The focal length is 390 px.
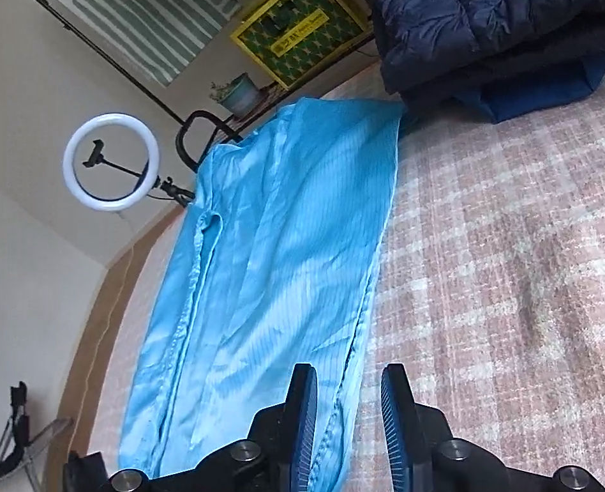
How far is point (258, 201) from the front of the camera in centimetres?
58.9

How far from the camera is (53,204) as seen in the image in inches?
95.12

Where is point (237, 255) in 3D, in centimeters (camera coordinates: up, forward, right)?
(-1.2, 53.5, -8.9)

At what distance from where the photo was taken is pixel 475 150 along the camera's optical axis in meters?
0.34

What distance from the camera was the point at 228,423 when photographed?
13.88 inches

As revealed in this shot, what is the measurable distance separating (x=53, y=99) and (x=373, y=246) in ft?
7.23

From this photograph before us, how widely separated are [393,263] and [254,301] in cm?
17.2

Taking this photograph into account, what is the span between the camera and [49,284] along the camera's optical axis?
2.48 meters

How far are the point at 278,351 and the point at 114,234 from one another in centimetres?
267.5

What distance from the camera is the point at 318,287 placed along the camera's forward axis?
14.00 inches

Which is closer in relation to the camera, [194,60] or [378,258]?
[378,258]

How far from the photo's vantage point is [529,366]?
205 millimetres

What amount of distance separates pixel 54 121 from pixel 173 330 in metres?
2.01

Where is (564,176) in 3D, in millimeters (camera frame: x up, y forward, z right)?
(59, 256, 202)

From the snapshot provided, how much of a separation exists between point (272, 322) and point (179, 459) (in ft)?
0.64

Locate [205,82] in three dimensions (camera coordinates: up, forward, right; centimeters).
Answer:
(62.8, 139.6, -38.3)

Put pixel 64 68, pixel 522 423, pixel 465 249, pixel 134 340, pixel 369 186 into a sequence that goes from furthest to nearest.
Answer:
pixel 64 68 → pixel 134 340 → pixel 369 186 → pixel 465 249 → pixel 522 423

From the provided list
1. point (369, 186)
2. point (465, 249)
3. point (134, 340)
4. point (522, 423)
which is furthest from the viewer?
point (134, 340)

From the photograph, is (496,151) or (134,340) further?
(134,340)

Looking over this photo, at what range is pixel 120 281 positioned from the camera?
7.963 ft

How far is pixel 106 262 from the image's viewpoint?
2884 mm

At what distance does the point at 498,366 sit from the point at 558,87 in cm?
26.0

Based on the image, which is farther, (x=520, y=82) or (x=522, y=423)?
(x=520, y=82)
